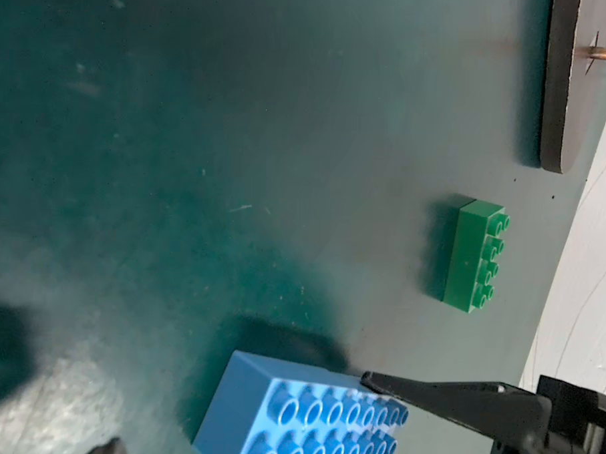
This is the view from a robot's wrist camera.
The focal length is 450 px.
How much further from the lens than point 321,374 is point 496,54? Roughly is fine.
It's 0.08 metres farther away.
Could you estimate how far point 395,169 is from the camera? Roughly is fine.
Somewhere near 0.19 metres.
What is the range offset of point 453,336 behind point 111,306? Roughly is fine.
Approximately 0.22 metres.
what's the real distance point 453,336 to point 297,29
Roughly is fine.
I'd say 0.27 metres.
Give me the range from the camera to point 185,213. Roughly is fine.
Depth: 0.12 metres.
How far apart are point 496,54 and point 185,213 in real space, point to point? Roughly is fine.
About 0.21 metres apart.
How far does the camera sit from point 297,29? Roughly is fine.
0.13 metres, roughly.
